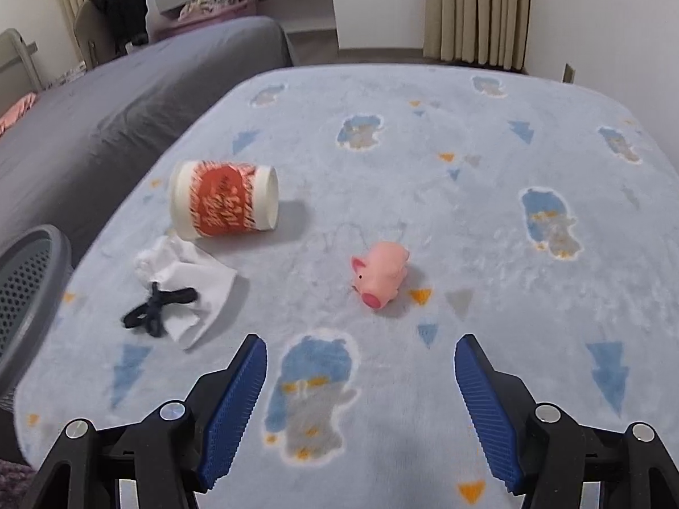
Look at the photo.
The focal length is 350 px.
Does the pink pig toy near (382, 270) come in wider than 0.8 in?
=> yep
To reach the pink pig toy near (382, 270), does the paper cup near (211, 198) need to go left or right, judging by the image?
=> right
